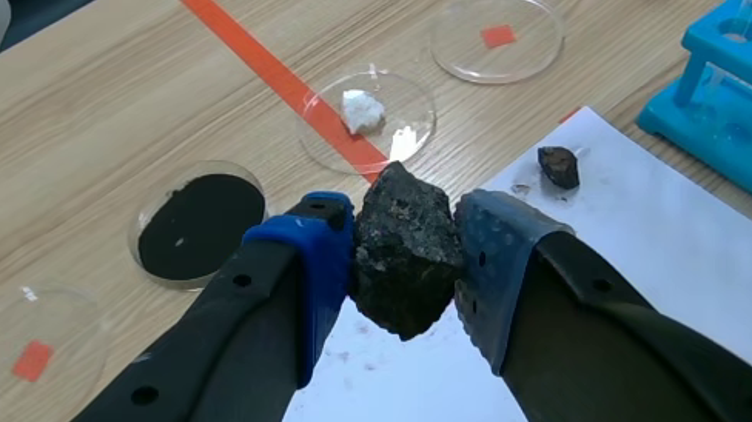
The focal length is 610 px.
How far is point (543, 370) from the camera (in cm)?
11.3
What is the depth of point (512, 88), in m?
0.40
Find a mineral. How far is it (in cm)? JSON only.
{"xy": [404, 231], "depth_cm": 14.1}
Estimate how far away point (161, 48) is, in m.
0.49
